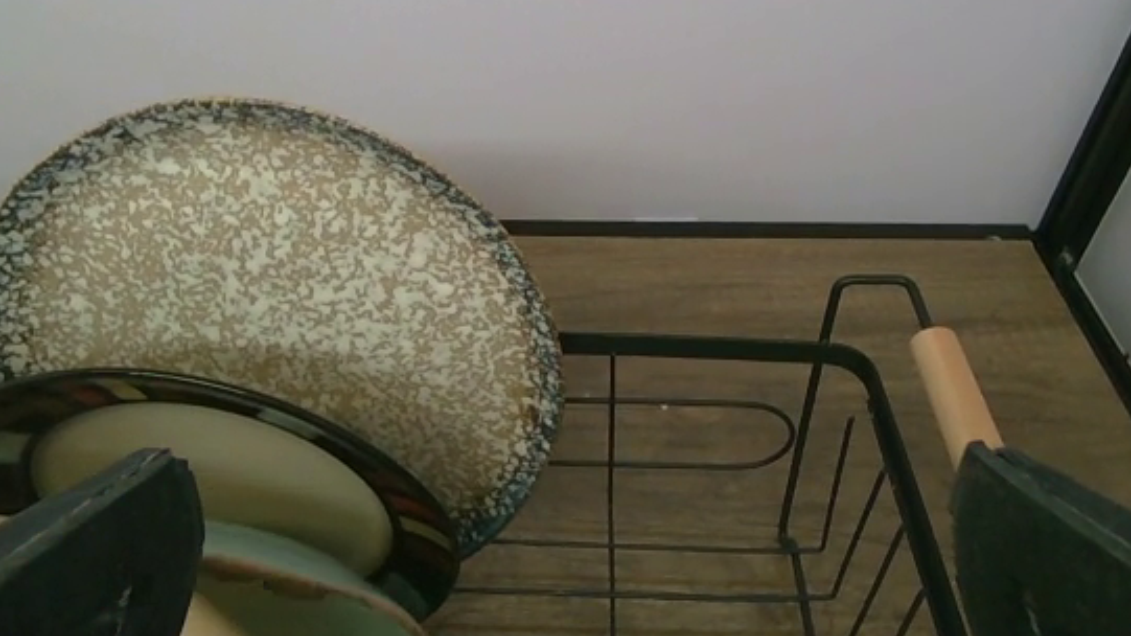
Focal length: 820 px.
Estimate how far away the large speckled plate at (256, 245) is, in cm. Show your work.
Physical span ≈ 25.2 cm
Edge pixels: (12, 194), (561, 395)
Span in the image = √((561 − 12)² + (395 − 194)²) = 585 px
Distance = focal length × physical span ÷ span in the image = 820 × 25.2 ÷ 585 = 35.3 cm
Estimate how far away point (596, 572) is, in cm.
45.1
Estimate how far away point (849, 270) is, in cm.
62.6
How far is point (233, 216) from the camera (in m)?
0.357
